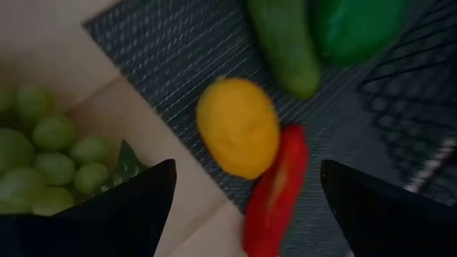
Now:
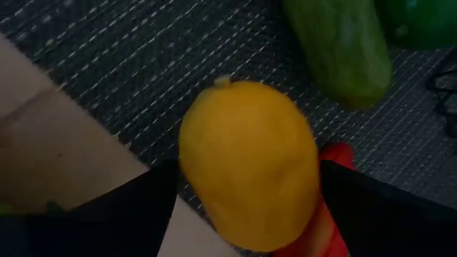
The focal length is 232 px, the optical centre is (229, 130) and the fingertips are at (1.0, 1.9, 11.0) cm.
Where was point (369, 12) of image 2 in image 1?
[306, 39]
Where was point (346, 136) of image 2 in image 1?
[301, 121]
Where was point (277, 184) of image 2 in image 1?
[251, 133]
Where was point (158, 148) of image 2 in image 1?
[178, 118]
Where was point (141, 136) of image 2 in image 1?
[168, 110]
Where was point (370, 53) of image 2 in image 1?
[305, 65]
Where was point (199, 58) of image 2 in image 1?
[206, 64]
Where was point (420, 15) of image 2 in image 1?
[334, 45]
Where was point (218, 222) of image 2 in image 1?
[218, 155]
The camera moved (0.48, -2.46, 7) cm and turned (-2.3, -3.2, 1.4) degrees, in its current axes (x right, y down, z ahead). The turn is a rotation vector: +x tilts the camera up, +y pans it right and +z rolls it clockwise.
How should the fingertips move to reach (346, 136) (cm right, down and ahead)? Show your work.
In image 1: (301, 121)
Lens distortion: small
Without the rotation = (301, 121) rotated by (2.3, 3.2, -1.4) degrees = (315, 109)
Parallax in x = 315 − 346 = -31 px
Pixels from centre = 315 − 229 = 86 px
Depth = (focal length × move right − pixels from centre × move ahead) ÷ parallax = (232 × 0.48 − 86 × 7) ÷ (-31) = (111.36 − 602) ÷ (-31) = -490.64 ÷ (-31) = 15.8 cm
Right of the camera = (x − centre x) × depth ÷ focal length = (346 − 229) × 15.8 ÷ 232 = 8.0 cm
Down from the camera = (y − centre y) × depth ÷ focal length = (136 − 130) × 15.8 ÷ 232 = 0.4 cm
Offset = (right, down, depth) − fingertips = (8.0, 0.4, 15.8) − (1.0, 1.9, 11.0) = (7.0, -1.5, 4.8) cm
Would closing now pinch that exact spot? no
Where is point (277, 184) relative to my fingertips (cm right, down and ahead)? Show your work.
In image 1: (251, 133)
Lens distortion: small
Without the rotation = (251, 133) rotated by (2.3, 3.2, -1.4) degrees = (264, 123)
Parallax in y = 123 − 184 = -61 px
Pixels from centre = 123 − 130 = -7 px
Depth = (focal length × move down − pixels from centre × move ahead) ÷ parallax = (232 × (-2.46) − (-7) × 7) ÷ (-61) = (-570.72 − (-49)) ÷ (-61) = -521.72 ÷ (-61) = 8.6 cm
Right of the camera = (x − centre x) × depth ÷ focal length = (277 − 229) × 8.6 ÷ 232 = 1.8 cm
Down from the camera = (y − centre y) × depth ÷ focal length = (184 − 130) × 8.6 ÷ 232 = 2.0 cm
Offset = (right, down, depth) − fingertips = (1.8, 2.0, 8.6) − (1.0, 1.9, 11.0) = (0.8, 0.1, -2.4) cm
Would closing now pinch that exact spot? yes
